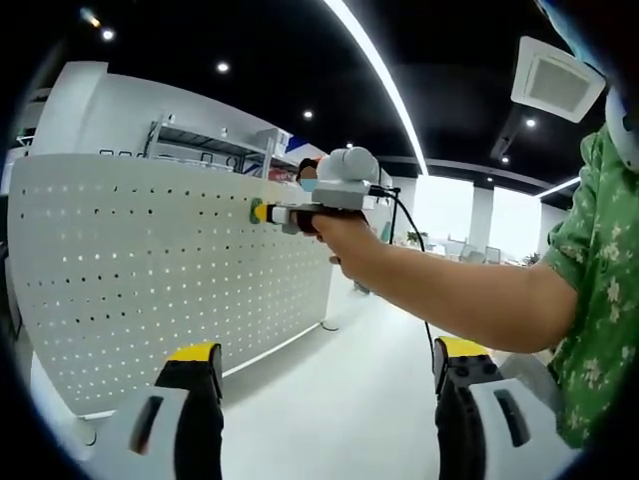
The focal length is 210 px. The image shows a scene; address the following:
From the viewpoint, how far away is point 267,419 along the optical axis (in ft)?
0.806

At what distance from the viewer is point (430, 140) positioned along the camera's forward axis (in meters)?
3.541

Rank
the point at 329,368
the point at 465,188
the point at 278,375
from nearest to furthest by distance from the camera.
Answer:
1. the point at 278,375
2. the point at 329,368
3. the point at 465,188

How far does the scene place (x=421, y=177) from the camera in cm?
535.5

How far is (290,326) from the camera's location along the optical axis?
19.21 inches

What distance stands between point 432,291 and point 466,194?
614.6 cm

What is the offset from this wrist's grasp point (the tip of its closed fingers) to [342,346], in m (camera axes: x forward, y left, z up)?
(0.382, -0.050, -0.214)

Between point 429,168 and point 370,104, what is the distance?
3.103 m

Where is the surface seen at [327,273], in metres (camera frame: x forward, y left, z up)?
(0.595, -0.009, -0.080)

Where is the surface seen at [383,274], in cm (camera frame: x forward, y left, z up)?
(20.7, -6.0, -3.0)

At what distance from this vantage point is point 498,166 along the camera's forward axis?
3.460 metres

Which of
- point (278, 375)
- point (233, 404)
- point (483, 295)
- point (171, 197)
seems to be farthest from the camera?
point (278, 375)

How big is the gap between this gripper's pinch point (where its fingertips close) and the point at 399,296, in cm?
10.8

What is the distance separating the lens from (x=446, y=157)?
410.6 centimetres

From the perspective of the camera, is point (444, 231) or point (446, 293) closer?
point (446, 293)

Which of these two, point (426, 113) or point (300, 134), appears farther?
point (300, 134)

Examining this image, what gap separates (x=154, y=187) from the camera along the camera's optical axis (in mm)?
188

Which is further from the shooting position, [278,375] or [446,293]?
[278,375]

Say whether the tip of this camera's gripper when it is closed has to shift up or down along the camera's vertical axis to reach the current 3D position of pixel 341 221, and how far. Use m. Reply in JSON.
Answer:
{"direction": "up", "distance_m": 0.077}

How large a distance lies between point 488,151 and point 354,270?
15.748 ft

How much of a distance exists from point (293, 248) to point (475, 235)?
5961 mm

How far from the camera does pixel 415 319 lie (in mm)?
697

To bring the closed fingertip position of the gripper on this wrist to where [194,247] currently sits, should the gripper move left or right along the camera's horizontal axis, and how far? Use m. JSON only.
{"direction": "left", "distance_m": 0.180}

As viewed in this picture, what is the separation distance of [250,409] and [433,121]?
3992 mm

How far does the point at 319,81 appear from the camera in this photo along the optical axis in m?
2.291

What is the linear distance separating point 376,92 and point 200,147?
99.87 inches

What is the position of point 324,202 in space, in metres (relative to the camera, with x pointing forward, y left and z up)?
(0.244, 0.000, 0.050)
